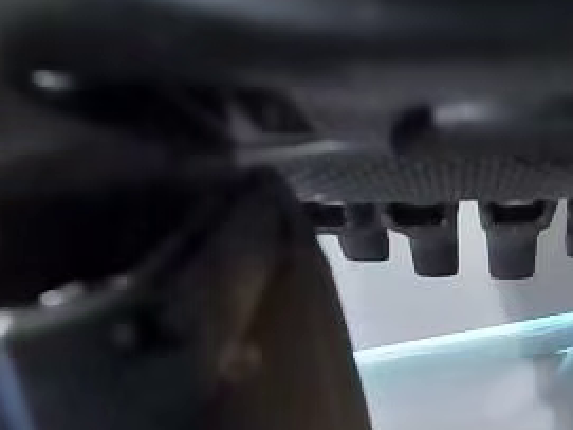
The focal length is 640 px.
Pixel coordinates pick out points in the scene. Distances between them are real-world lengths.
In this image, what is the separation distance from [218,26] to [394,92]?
15 mm

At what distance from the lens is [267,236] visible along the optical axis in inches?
2.57

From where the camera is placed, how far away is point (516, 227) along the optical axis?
12.9 centimetres

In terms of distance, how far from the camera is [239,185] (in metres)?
0.066

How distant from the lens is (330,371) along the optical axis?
70mm

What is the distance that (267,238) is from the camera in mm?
65

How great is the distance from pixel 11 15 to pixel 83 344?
0.030 m

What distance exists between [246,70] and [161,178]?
1.3 cm

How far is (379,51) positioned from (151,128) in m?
0.022

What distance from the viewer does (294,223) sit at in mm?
71

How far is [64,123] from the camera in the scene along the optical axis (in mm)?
64

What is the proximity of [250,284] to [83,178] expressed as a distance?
17mm

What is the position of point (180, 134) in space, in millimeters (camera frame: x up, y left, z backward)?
(7, 9, -65)

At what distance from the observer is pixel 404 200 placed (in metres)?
0.081

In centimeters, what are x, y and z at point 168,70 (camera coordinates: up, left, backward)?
(1.2, 1.0, -6.1)

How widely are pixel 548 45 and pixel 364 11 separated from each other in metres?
0.015

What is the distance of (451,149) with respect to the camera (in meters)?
0.064

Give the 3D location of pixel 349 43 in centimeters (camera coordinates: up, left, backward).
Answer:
(1.4, -0.5, -5.6)
